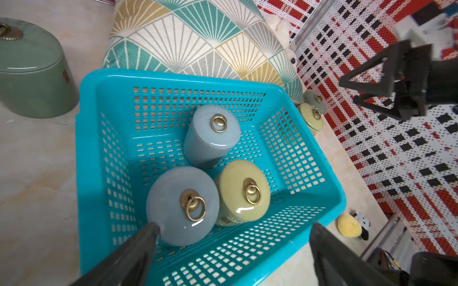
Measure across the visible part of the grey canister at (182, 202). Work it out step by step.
Physical size ≈ 7.8 cm
Edge pixels: (162, 174), (205, 235)
Size in pixels = √((205 − 162)² + (235 − 174)²) = 75 px
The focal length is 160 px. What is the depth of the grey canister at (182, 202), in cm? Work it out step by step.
Distance from the camera = focal length × physical size ÷ size in pixels = 160 × 7.8 ÷ 75 = 16.6 cm
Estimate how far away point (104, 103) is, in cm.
19.0
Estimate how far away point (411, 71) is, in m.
0.220
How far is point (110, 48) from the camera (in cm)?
19.8
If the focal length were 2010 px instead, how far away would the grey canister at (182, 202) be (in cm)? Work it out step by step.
Distance from the camera = focal length × physical size ÷ size in pixels = 2010 × 7.8 ÷ 75 = 209.0 cm
